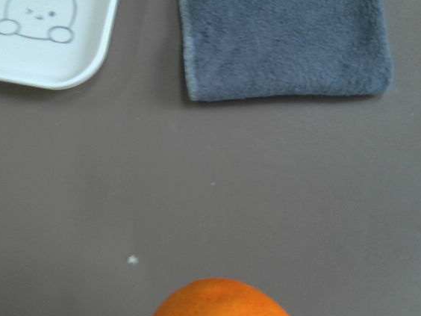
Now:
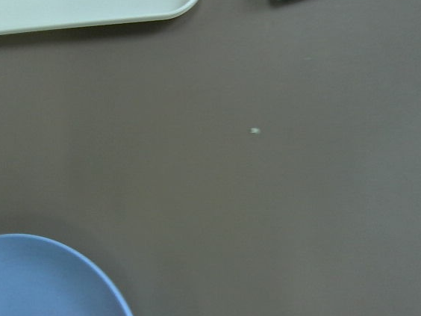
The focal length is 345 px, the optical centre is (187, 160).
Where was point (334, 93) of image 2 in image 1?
[287, 237]
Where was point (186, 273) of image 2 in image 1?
out of view
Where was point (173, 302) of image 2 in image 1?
out of view
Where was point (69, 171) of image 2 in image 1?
out of view
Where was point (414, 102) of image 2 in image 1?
[388, 275]
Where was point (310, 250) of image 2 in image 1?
out of view
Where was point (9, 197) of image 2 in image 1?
out of view
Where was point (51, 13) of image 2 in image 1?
out of view
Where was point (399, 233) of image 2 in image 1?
out of view
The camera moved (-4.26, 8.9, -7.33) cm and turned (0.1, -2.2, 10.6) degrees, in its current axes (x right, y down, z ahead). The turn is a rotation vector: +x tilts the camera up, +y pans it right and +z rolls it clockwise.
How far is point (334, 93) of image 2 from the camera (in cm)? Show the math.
In image 1: (287, 237)
Lens distortion: small
With the camera's turn undone = (287, 237) rotated by (-0.1, 2.2, -10.6) degrees = (314, 217)
Shift in y = 217 - 93 = 124 px
Pixels from centre = 217 - 160 = 57 px
Depth = (focal length × move down - pixels from centre × move ahead) / shift = (345 × 8.9 - 57 × (-7.33)) / 124 = (3070.5 - (-417.81)) / 124 = 3488.31 / 124 = 28.1 cm
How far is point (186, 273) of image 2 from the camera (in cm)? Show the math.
In image 1: out of view, so can't triangulate
Depth by eye ≈ 28.4 cm
